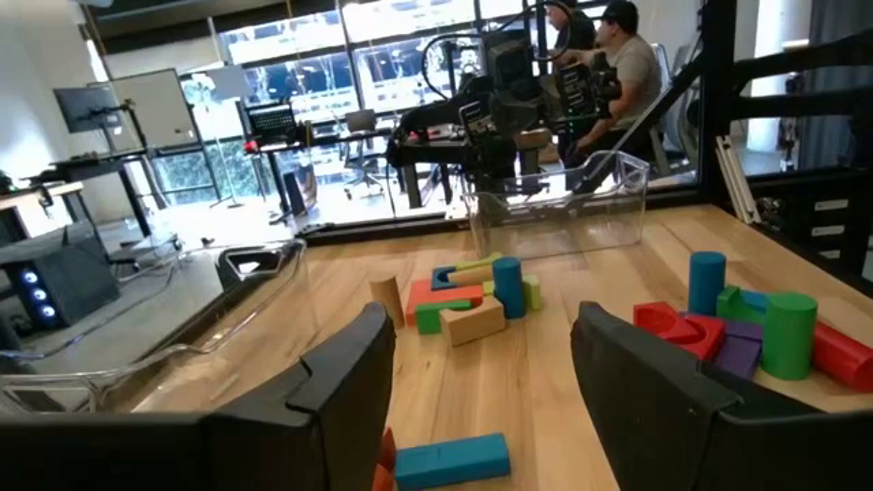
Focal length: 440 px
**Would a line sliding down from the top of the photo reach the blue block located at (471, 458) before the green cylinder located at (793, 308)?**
No

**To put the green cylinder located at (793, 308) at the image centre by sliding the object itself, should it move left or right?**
Left

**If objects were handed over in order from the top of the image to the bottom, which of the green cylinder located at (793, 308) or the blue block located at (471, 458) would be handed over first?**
The green cylinder

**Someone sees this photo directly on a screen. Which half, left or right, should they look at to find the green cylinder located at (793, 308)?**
Right

